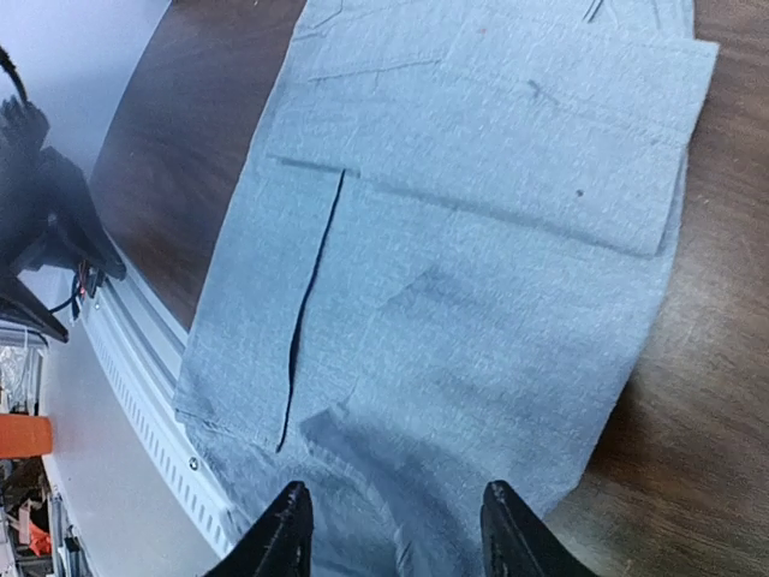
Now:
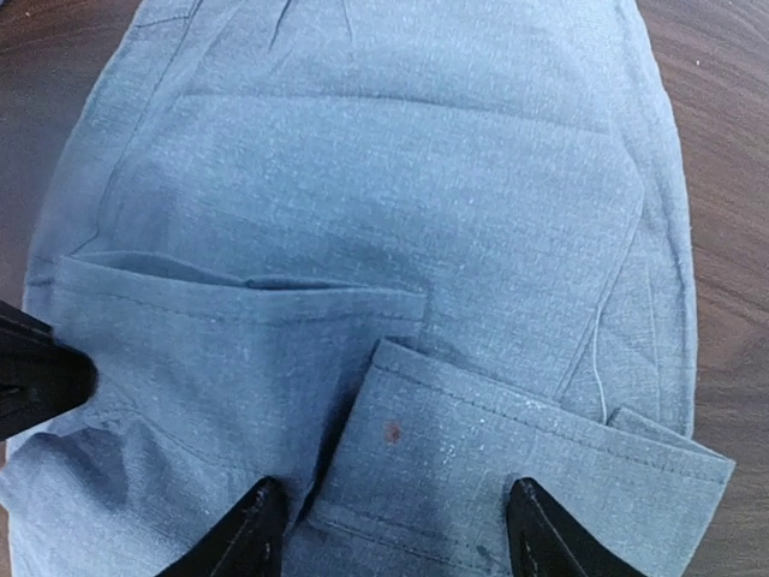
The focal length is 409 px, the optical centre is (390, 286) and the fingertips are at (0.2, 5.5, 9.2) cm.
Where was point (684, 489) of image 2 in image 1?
[677, 60]
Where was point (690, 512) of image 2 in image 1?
[686, 74]
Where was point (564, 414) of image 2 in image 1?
[585, 22]
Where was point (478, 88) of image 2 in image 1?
out of view
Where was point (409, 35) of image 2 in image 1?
out of view
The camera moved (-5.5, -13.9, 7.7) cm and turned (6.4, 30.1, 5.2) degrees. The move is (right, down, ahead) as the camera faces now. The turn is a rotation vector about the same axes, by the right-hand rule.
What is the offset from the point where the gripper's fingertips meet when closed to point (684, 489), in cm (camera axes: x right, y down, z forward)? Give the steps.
Same point in image 1: (677, 60)
Lens distortion: too large to triangulate
Depth by eye ≈ 8.7 cm
Right of the camera ≈ 8.6 cm
Down from the camera ≈ 5.9 cm
From the fingertips = (right, down, depth) - fingertips = (8.6, 5.9, 8.7) - (0.2, 5.5, 9.2) = (8.4, 0.4, -0.5) cm
Is that point where the fingertips would close? no
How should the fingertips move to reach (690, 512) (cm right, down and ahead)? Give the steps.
Same point in image 1: (686, 74)
Lens distortion: too large to triangulate
Depth by eye ≈ 8.4 cm
Right of the camera ≈ 8.8 cm
Down from the camera ≈ 6.7 cm
From the fingertips = (right, down, depth) - fingertips = (8.8, 6.7, 8.4) - (0.2, 5.5, 9.2) = (8.6, 1.2, -0.8) cm
Is that point where the fingertips would close? no
